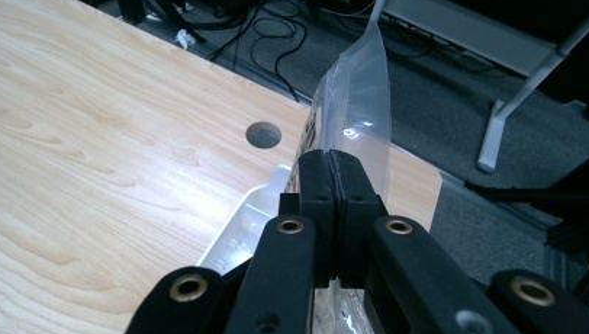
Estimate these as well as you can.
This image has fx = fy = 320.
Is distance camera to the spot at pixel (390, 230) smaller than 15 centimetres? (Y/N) Y
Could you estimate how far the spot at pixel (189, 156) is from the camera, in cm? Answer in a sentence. The z-distance from the camera to the spot at pixel (189, 156) is 40.5 centimetres.
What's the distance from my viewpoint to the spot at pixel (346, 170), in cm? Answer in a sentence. The spot at pixel (346, 170) sits 9.5 centimetres from the camera.
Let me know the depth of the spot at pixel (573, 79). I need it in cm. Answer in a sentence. From the viewpoint of this photo, the spot at pixel (573, 79) is 146.8 centimetres away.
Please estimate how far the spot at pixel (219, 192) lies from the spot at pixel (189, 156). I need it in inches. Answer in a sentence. The real-world distance between the spot at pixel (219, 192) and the spot at pixel (189, 156) is approximately 2.6 inches.
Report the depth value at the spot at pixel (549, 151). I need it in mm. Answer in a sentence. The spot at pixel (549, 151) has a depth from the camera of 1367 millimetres.
